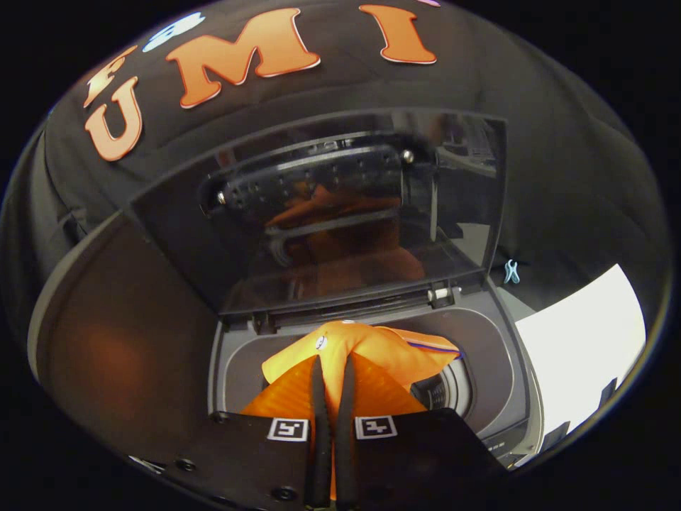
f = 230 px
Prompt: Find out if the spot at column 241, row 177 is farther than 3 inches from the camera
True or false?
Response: True

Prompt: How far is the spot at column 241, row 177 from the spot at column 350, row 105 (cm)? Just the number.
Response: 45.7

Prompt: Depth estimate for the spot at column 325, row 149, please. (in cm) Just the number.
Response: 14.7

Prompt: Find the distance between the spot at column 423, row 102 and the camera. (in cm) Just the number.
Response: 43.9

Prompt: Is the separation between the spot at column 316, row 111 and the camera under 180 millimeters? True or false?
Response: False

